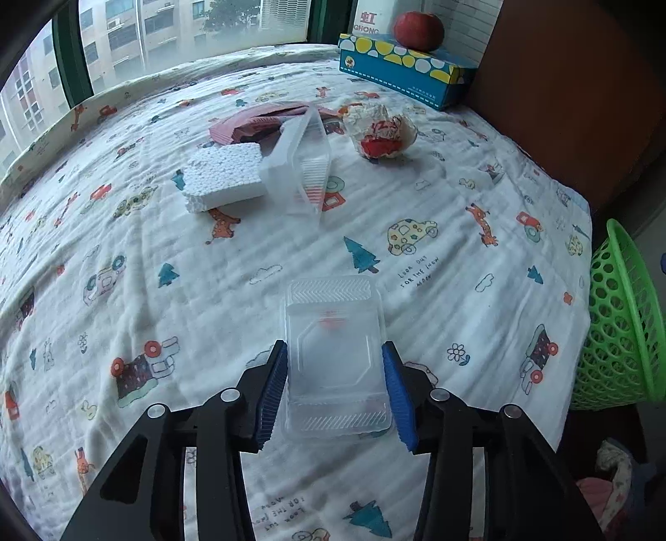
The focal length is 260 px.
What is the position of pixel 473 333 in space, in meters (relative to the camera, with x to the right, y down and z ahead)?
(0.090, 0.033, 0.143)

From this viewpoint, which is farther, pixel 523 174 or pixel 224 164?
pixel 523 174

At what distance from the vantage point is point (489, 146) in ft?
0.899

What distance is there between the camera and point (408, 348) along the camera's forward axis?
13.9 centimetres

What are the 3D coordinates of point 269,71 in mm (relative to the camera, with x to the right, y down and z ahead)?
(-115, -388, 341)

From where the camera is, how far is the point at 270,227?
0.170 meters

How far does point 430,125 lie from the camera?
0.274 metres

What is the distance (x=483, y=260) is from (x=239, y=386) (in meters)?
0.184

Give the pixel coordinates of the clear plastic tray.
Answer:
[335, 354]

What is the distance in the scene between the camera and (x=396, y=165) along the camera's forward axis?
8.55 inches

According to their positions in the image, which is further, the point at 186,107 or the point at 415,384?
the point at 186,107

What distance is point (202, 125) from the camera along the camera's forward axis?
235 millimetres

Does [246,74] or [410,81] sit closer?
[410,81]

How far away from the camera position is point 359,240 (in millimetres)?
171

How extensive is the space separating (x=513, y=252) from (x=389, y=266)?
12.1 cm

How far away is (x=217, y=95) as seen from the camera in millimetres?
280

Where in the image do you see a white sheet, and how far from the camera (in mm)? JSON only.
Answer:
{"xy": [416, 200], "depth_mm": 197}

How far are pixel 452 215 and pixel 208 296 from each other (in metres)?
0.194

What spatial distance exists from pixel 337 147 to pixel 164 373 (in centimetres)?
23.4

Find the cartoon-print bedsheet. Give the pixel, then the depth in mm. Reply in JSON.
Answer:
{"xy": [437, 291], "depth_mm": 157}
